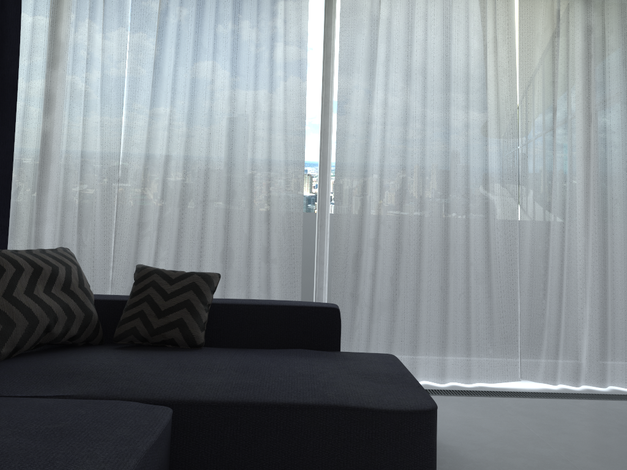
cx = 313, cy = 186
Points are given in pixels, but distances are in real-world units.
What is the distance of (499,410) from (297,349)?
111 cm

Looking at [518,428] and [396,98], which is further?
[396,98]

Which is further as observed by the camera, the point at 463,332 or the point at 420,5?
the point at 420,5

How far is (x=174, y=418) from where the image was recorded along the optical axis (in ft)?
5.53

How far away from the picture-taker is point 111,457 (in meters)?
1.25

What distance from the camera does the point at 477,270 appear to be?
323 cm

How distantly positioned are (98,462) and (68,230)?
2247 mm

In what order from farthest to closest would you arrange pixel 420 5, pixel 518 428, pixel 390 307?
1. pixel 420 5
2. pixel 390 307
3. pixel 518 428

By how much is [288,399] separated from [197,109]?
203cm

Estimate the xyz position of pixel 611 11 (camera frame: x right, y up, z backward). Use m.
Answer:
(1.89, 1.11, -3.42)

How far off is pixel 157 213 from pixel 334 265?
1100 mm

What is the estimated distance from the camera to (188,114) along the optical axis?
128 inches

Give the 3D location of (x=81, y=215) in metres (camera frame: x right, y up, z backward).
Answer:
(-1.36, -0.17, -3.16)

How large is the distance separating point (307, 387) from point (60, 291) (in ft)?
3.86

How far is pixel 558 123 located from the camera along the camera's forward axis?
3.34 metres

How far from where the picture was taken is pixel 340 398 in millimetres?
1759

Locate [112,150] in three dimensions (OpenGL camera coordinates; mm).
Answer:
(-1211, 220, -3257)

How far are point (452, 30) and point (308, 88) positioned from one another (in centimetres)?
95

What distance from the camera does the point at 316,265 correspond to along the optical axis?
3.31 metres

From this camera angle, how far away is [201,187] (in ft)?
10.7

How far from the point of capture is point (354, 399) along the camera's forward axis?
5.78 feet

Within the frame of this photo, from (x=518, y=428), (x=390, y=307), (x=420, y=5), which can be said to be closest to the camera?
(x=518, y=428)
